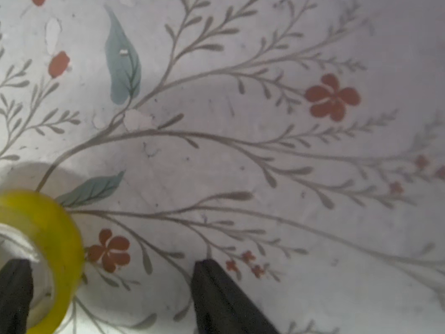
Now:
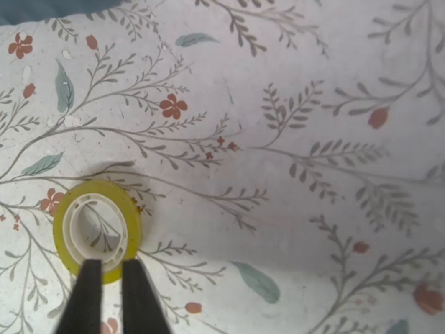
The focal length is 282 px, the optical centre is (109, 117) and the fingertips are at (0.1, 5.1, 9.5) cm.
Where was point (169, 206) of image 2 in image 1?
[312, 268]
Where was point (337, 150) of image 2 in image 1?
out of view
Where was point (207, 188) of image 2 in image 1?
[386, 244]
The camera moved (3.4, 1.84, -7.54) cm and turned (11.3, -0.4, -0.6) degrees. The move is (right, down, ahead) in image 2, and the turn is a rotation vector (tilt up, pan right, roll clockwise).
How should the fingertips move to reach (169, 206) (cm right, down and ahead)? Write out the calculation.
In image 1: (312, 268)
Lens distortion: small
Without the rotation = (312, 268) rotated by (-11.3, 0.4, 0.6) degrees = (342, 353)
Parallax in x = 342 - 169 = 173 px
Pixels from centre = 342 - 109 = 233 px
Depth = (focal length × move right - pixels from centre × move ahead) / parallax = (282 × 3.4 - 233 × (-7.54)) / 173 = (958.8 - (-1756.82)) / 173 = 2715.62 / 173 = 15.7 cm
Right of the camera ≈ 3.3 cm
Down from the camera ≈ 4.6 cm
Offset = (right, down, depth) - fingertips = (3.3, 4.6, 15.7) - (0.1, 5.1, 9.5) = (3.2, -0.5, 6.2) cm
Between the fingers? no
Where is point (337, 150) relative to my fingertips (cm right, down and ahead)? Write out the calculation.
In image 1: out of view, so can't triangulate
Depth by eye ≈ 14.5 cm
Right of the camera = (x - centre x) × depth / focal length = (337 - 109) × 14.5 / 282 = 11.7 cm
Down from the camera = (y - centre y) × depth / focal length = (150 - 117) × 14.5 / 282 = 1.7 cm
Offset = (right, down, depth) - fingertips = (11.7, 1.7, 14.5) - (0.1, 5.1, 9.5) = (11.6, -3.4, 5.0) cm
Between the fingers? no
